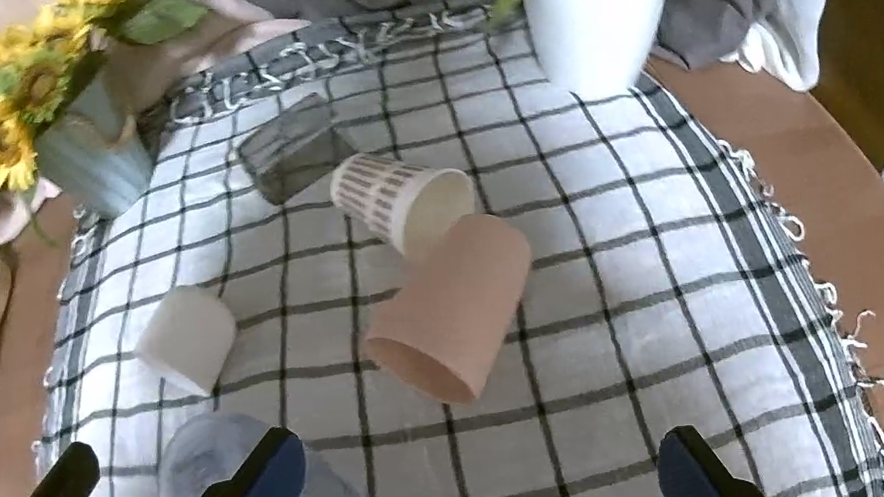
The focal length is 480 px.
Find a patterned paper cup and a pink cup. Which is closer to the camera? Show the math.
Patterned paper cup: at (406, 202), depth ≈ 30.0 cm
Pink cup: at (436, 335), depth ≈ 24.8 cm
Comparison: 24.8 < 30.0
Answer: pink cup
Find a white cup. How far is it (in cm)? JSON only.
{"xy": [192, 328], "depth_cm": 28.9}
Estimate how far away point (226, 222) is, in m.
0.405
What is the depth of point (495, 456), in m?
0.281
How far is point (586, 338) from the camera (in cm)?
31.1
